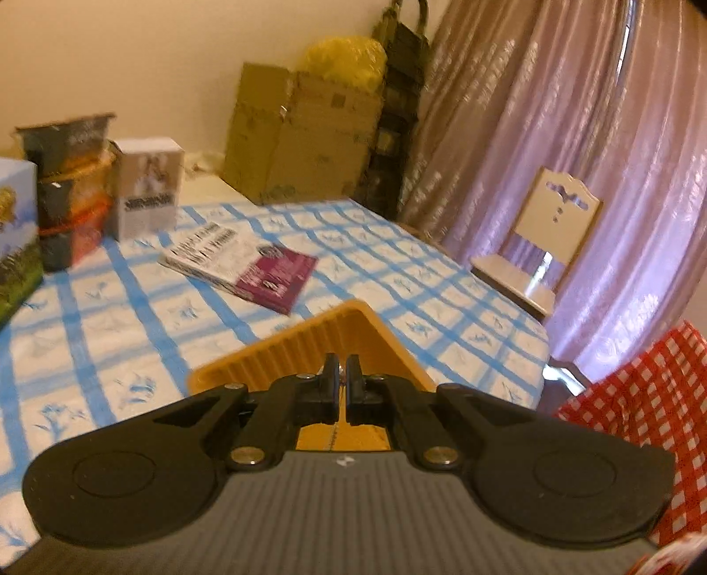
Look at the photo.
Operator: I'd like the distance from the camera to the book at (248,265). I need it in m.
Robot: roughly 0.578 m
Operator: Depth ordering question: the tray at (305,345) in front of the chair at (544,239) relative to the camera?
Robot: yes
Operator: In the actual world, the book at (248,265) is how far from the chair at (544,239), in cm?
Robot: roughly 141.1 cm
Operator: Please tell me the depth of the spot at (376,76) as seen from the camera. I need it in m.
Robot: roughly 1.228 m
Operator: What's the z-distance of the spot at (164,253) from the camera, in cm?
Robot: roughly 52.2 cm
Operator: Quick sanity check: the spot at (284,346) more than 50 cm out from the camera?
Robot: no
